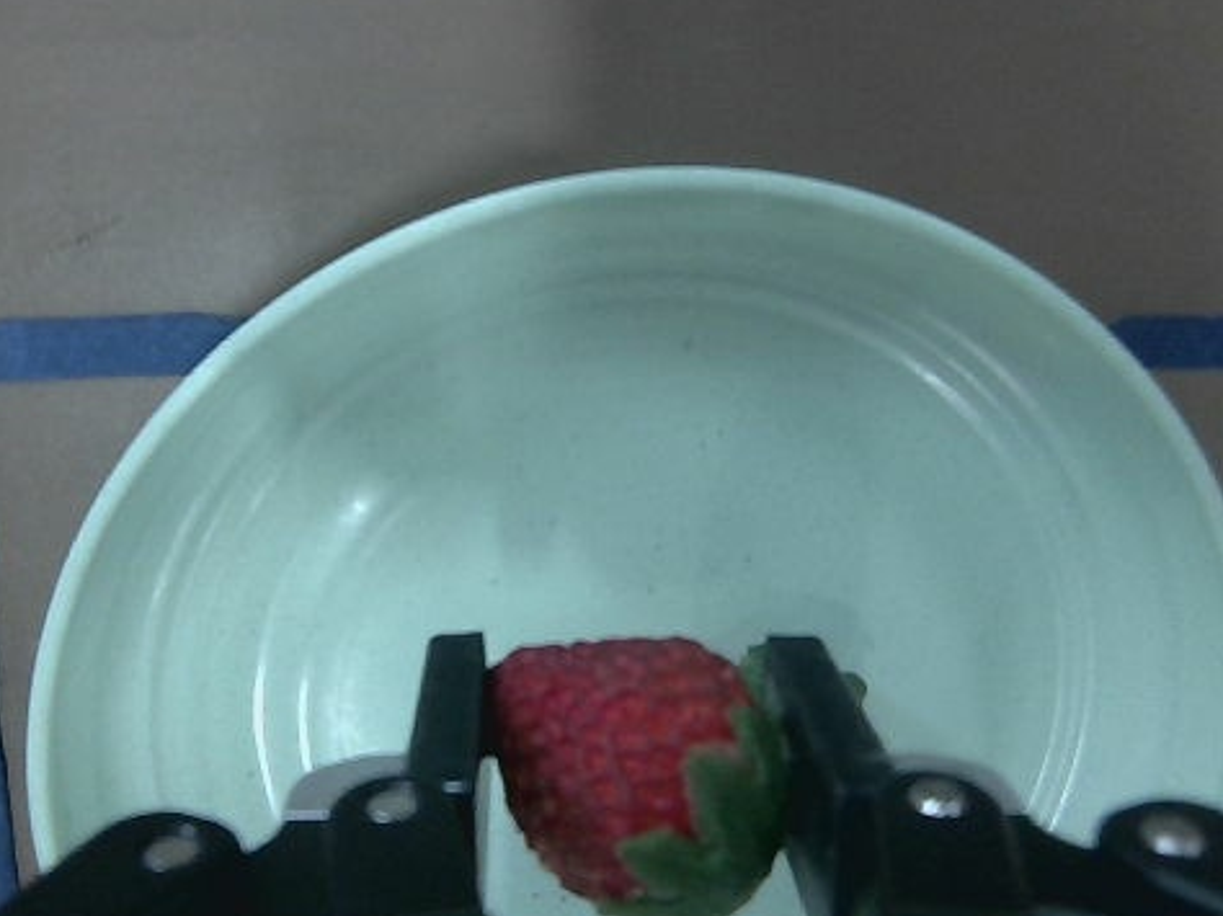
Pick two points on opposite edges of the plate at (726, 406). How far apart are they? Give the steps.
Physical size: about 17.2 cm
Opposite edges: (87, 522), (1219, 494)
Size in pixels = sqrt((1219 - 87)^2 + (522 - 494)^2) = 1132 px
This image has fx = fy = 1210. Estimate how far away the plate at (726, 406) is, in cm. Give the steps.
Distance from the camera = focal length * physical size / size in pixels = 1210 * 17.2 / 1132 = 18.4 cm
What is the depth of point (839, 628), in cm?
21.1
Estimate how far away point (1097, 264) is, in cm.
20.5
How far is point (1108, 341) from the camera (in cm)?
17.9
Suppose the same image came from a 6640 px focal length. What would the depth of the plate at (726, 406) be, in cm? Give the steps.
Distance from the camera = focal length * physical size / size in pixels = 6640 * 17.2 / 1132 = 100.9 cm
